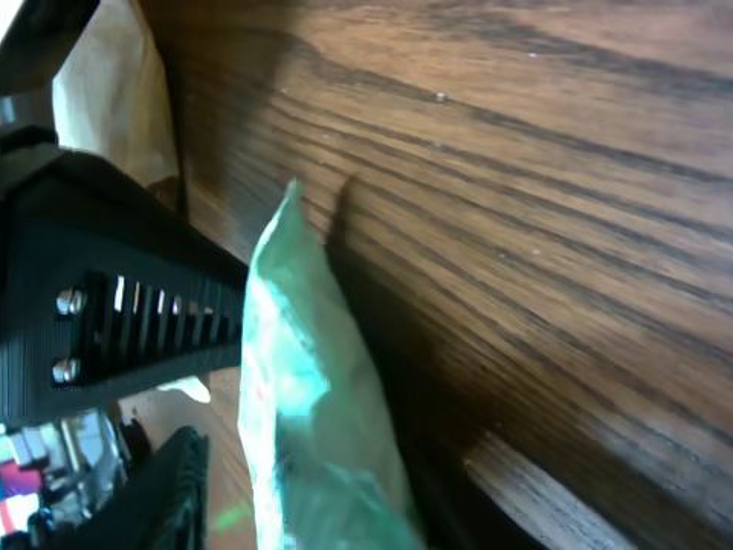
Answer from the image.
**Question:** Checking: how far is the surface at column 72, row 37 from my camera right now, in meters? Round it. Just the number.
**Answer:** 0.12

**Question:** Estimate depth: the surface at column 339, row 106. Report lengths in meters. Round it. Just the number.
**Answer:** 0.12

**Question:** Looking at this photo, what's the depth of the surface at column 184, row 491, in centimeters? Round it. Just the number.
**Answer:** 8

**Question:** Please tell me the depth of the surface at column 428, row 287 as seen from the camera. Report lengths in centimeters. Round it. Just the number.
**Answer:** 11

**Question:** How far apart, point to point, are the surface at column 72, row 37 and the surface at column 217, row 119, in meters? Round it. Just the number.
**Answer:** 0.06

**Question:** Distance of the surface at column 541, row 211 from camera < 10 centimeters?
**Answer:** yes

